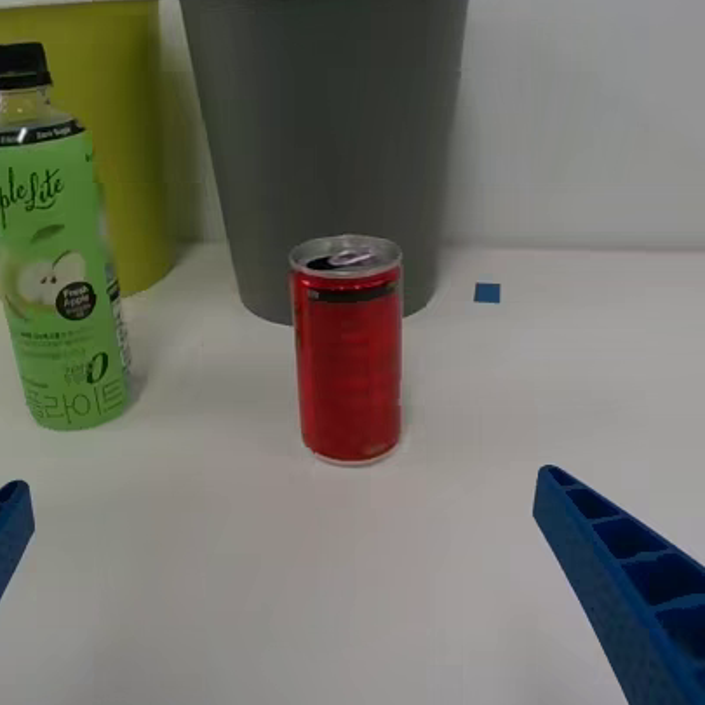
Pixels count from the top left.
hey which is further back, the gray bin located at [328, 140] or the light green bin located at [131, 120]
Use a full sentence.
Of the two, the gray bin located at [328, 140] and the light green bin located at [131, 120], the farther is the light green bin.
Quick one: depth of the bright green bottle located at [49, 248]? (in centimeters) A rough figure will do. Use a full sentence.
Looking through the camera, the bright green bottle located at [49, 248] is about 35 centimeters away.
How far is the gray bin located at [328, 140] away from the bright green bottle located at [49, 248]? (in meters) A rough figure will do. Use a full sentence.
The estimated distance from the bright green bottle located at [49, 248] to the gray bin located at [328, 140] is 0.18 meters.
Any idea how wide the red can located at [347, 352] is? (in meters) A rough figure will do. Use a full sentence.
A grasp on the red can located at [347, 352] requires a jaw opening of about 0.05 meters.
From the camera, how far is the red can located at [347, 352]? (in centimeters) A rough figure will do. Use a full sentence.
The camera is separated from the red can located at [347, 352] by 32 centimeters.
